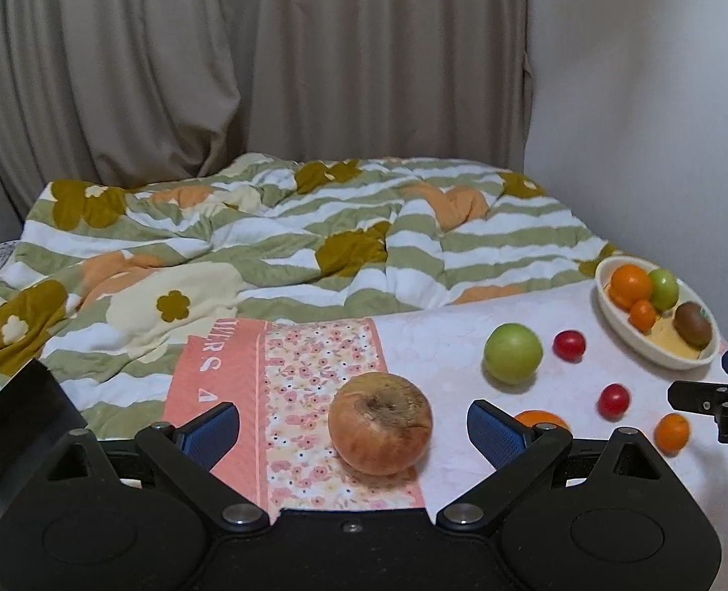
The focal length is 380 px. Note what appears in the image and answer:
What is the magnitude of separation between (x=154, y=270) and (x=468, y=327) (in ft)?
2.109

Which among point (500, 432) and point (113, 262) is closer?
point (500, 432)

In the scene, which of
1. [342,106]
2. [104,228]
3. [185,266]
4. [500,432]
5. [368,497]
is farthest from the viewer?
[342,106]

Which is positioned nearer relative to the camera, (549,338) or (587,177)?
(549,338)

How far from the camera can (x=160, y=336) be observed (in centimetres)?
61.2

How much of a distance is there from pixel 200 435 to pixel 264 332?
0.269 m

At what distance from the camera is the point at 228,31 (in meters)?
0.970

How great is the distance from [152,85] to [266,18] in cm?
43.3

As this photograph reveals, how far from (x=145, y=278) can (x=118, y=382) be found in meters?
0.233

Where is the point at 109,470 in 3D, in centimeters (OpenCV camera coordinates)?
(-5.9, 4.0, 6.5)

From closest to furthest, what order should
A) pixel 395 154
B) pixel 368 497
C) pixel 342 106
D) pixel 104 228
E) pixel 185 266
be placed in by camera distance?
pixel 368 497
pixel 185 266
pixel 104 228
pixel 342 106
pixel 395 154

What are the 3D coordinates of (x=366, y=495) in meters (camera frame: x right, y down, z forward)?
(0.002, 0.140, 0.238)

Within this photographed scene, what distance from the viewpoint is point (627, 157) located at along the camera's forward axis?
2.833 feet

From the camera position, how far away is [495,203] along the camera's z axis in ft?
3.362

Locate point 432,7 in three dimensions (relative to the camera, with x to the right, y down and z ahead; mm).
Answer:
(252, -1054, 1052)

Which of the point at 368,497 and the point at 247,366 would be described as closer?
the point at 368,497

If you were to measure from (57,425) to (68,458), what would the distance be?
2.017 ft

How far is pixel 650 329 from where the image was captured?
346 mm

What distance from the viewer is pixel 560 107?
1.081 metres

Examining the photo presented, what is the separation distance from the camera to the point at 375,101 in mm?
1274

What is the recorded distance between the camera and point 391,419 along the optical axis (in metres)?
0.223

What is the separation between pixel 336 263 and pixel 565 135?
3.216 feet

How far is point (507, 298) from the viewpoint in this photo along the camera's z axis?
0.427 meters
